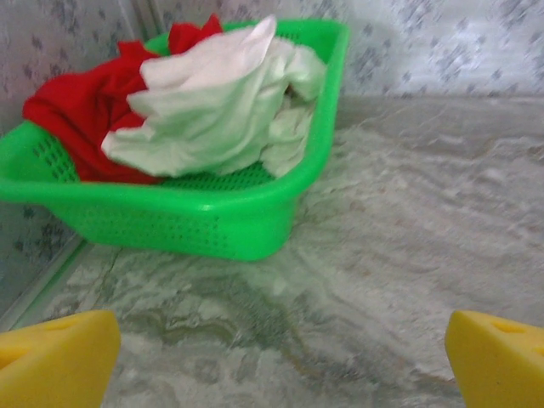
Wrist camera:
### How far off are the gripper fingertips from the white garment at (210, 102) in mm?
about 216 millimeters

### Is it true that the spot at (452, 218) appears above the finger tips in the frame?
yes

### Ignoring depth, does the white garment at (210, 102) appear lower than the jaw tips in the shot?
no

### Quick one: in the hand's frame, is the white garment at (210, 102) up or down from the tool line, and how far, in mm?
up by 31 millimeters

